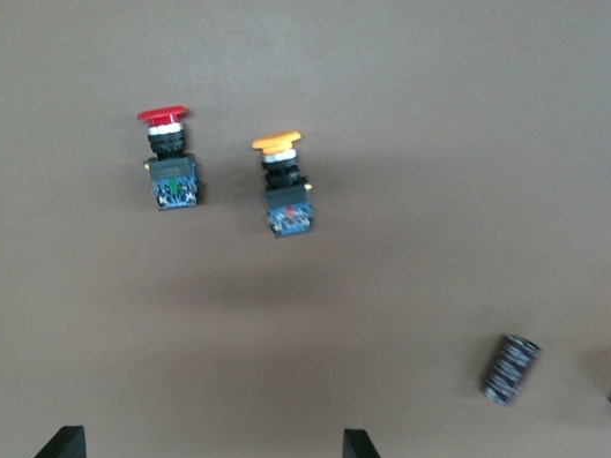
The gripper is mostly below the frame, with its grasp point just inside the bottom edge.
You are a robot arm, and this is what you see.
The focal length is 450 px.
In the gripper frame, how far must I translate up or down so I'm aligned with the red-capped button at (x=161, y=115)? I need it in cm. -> up: 16.3
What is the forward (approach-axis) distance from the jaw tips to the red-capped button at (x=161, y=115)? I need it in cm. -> 19.7
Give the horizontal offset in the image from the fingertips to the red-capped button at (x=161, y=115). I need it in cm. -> left: 5.3
